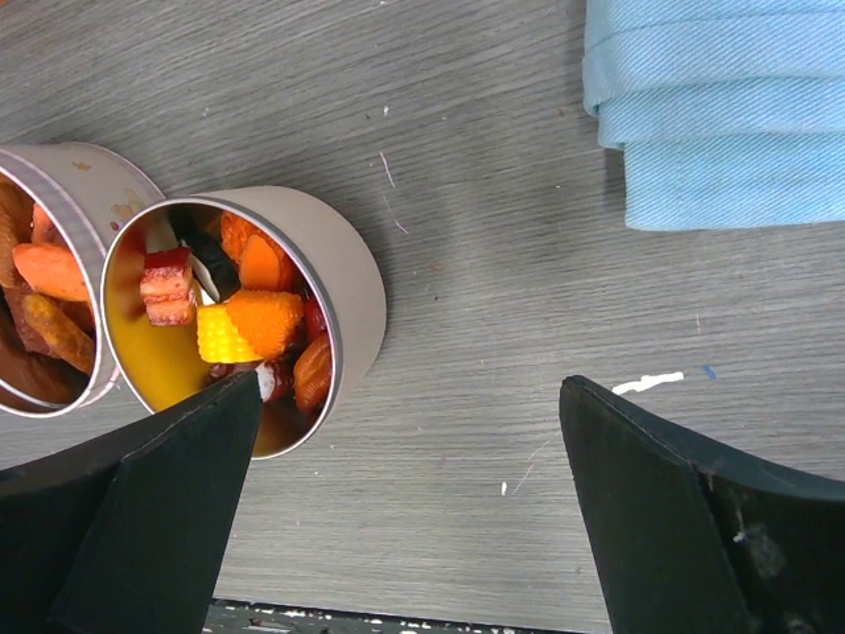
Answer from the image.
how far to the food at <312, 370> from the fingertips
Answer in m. Distance is 0.087 metres.
